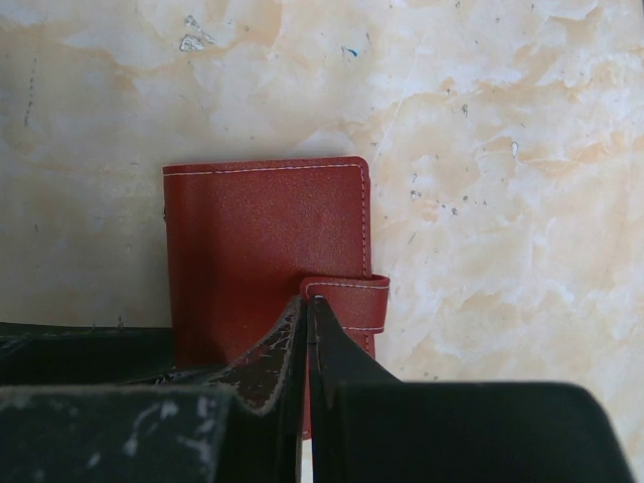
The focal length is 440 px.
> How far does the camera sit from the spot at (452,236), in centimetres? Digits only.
19.0
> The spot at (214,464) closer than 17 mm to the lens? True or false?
False
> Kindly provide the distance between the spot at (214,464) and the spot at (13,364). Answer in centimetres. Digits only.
11.2
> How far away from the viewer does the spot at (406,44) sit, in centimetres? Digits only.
17.1
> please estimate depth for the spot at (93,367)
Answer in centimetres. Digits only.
13.4
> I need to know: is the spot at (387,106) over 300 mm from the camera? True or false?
False
